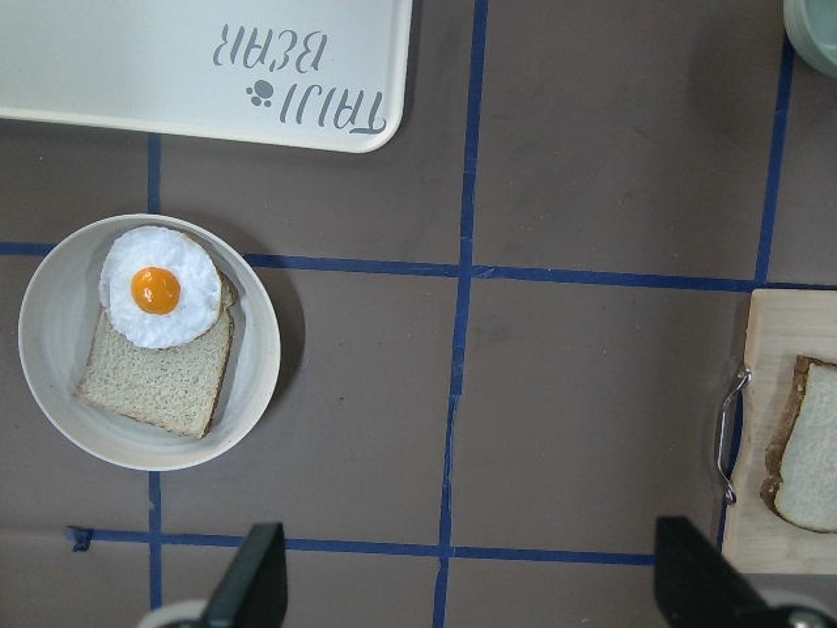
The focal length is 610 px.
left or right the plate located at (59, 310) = left
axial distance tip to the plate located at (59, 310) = 316 mm
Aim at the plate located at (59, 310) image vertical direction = up
